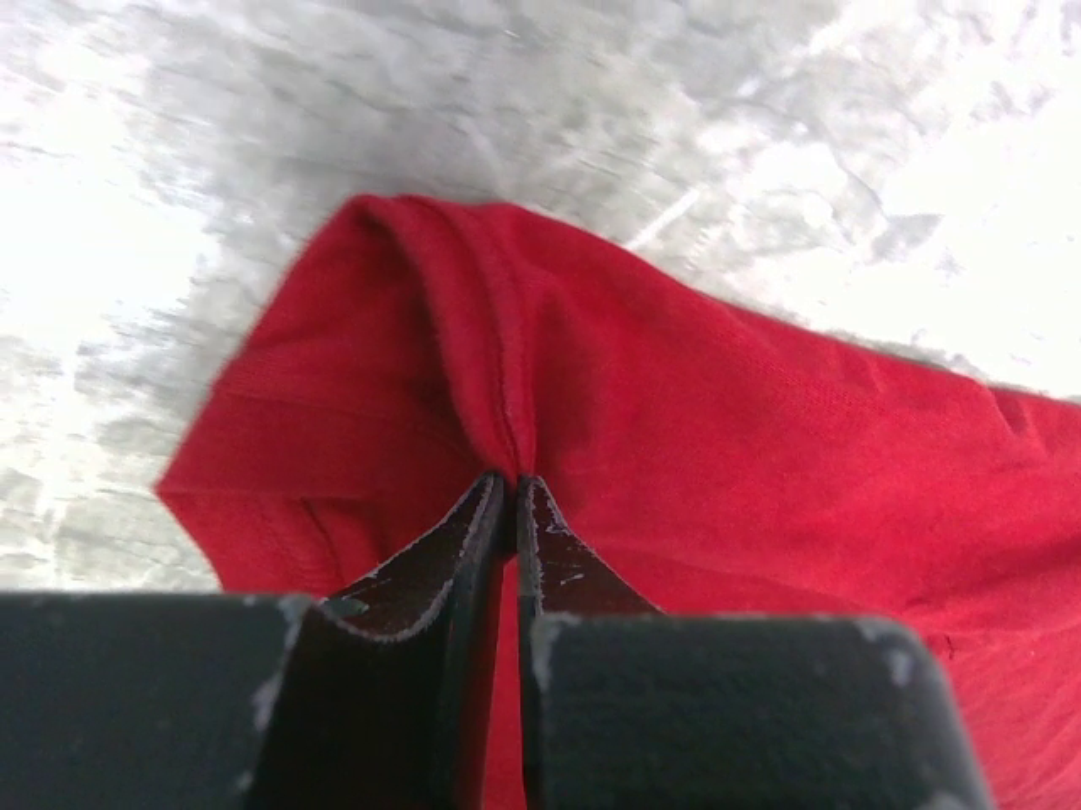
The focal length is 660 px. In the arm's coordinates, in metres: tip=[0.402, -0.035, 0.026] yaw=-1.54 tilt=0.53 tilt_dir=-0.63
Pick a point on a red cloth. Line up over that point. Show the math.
Red cloth: pixel (752, 463)
Going straight down, the gripper lands at: (500, 468)
Offset right in the image ≈ 0.071 m
Offset up in the image ≈ -0.011 m
Image right, in the arm's axes = (cos(yaw), sin(yaw)) = (cos(-1.54), sin(-1.54)) = (0.031, -1.000)
Image up, in the arm's axes = (-sin(yaw), cos(yaw)) = (1.000, 0.031)
Move = offset right × image right + offset up × image up = 0.071 × (0.031, -1.000) + (-0.011) × (1.000, 0.031) = (-0.009, -0.071) m
Goal = tip + move = (0.402, -0.035) + (-0.009, -0.071) = (0.393, -0.106) m
Distance to move = √((-0.009)² + (-0.071)²) = 0.072 m
Lined up before moving (within 0.02 m)? 0.072 ≥ 0.02, so no
